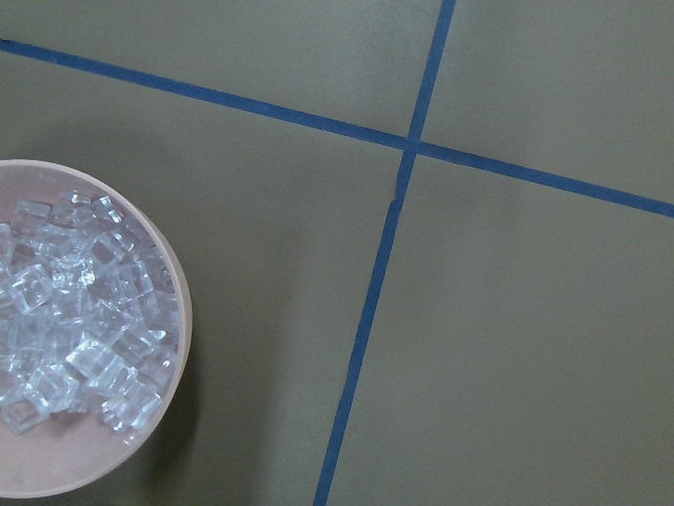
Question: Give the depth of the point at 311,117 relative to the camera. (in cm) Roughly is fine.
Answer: That's 38 centimeters.

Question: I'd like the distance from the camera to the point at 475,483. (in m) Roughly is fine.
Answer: The depth is 0.38 meters.

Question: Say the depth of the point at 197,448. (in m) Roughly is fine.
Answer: Its depth is about 0.38 meters.

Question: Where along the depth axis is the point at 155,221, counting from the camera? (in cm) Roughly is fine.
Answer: Its depth is about 38 centimeters.

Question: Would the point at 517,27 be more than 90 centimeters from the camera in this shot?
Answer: Nope

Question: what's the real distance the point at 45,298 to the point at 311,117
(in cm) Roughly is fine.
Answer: ~23 centimeters

